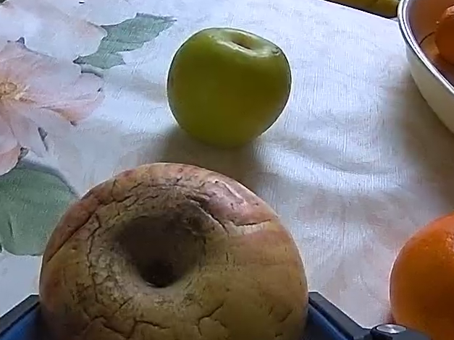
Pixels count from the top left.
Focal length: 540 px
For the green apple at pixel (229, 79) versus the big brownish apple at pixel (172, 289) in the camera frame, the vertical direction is up.
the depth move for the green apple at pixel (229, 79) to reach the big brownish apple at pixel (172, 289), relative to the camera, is closer
